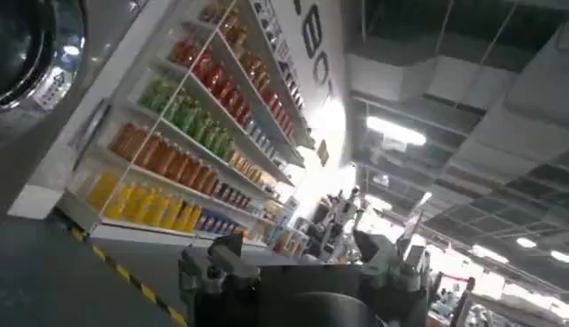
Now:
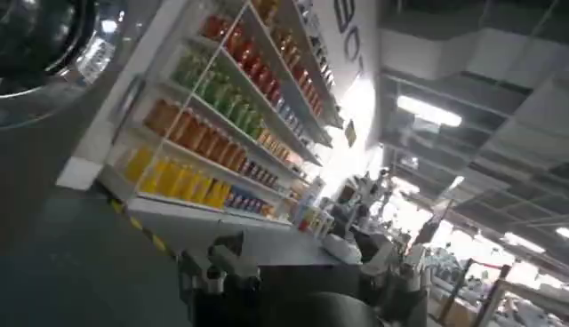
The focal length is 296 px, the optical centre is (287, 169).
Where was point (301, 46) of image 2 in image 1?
[271, 71]
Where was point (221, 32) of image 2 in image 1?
[190, 58]
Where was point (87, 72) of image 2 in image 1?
[43, 101]
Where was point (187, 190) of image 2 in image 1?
[155, 215]
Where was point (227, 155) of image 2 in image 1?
[197, 178]
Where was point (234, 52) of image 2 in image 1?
[203, 78]
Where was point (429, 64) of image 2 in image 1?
[394, 87]
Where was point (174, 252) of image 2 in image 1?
[139, 281]
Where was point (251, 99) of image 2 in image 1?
[221, 122]
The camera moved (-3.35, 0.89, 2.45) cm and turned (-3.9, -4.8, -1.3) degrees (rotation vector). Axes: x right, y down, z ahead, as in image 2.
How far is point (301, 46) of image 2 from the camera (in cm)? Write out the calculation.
Match in image 1: (271, 71)
Lens distortion: small
With the camera's turn undone = (271, 71) rotated by (3.9, 4.8, 1.3) degrees = (298, 48)
Parallax in x = 298 − 301 = -3 px, too small to triangulate
Depth ≈ 259.4 cm
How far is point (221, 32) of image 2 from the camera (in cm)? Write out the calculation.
Match in image 1: (190, 58)
Lens distortion: small
With the camera's turn undone = (190, 58) rotated by (3.9, 4.8, 1.3) degrees = (217, 35)
Parallax in x = 217 − 221 = -4 px, too small to triangulate
Depth ≈ 182.2 cm
